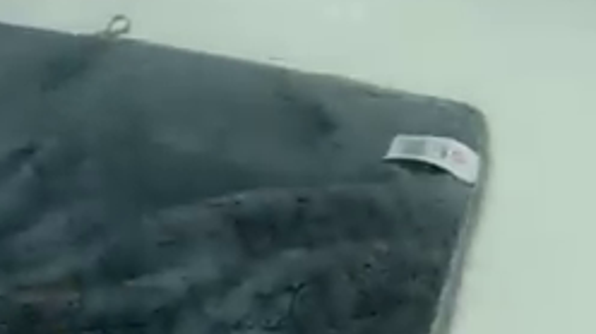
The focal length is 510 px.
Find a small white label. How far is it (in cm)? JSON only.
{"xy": [431, 152], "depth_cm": 29.1}
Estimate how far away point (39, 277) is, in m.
0.189
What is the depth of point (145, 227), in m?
0.223
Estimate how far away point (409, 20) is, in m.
0.523
